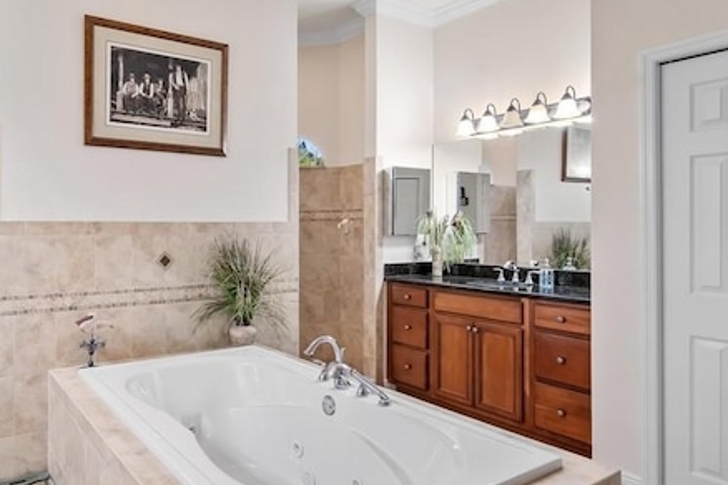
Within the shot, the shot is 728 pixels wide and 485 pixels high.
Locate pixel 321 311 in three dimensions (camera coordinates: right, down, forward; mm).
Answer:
(-329, 535, 4608)

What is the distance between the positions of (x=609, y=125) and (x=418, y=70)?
1919 millimetres

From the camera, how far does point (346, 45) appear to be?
15.3 feet

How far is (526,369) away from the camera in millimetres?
3213

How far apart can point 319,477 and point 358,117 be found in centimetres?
290

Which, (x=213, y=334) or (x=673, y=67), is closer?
(x=673, y=67)

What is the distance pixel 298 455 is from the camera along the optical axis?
248cm

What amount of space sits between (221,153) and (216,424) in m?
1.51

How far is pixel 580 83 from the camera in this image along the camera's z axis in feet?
11.7

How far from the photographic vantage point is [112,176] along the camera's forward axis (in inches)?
121

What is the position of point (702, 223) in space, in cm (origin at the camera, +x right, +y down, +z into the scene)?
(142, -8, 251)

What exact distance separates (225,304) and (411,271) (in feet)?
4.90

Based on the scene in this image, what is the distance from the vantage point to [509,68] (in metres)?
3.98

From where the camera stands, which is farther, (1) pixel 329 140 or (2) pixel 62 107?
(1) pixel 329 140

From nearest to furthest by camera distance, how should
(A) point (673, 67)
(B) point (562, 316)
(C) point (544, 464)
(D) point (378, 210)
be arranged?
(C) point (544, 464), (A) point (673, 67), (B) point (562, 316), (D) point (378, 210)

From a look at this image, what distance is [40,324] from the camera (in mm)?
2902

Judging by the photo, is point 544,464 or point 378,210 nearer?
point 544,464

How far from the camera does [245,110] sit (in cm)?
353

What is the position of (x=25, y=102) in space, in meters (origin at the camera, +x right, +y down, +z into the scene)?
(-1.62, -0.67, 2.84)

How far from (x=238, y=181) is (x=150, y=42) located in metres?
0.88

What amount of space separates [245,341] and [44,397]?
103 centimetres

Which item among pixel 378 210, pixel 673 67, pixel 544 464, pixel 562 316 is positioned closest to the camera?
pixel 544 464

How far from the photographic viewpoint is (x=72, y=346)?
2992mm
